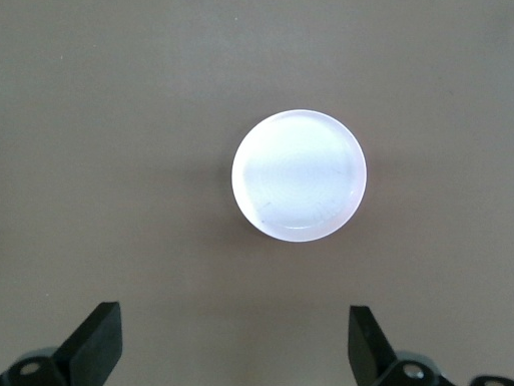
How far is the plate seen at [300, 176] from the end effector fingertips? Tell me briefly. 39.3cm away.
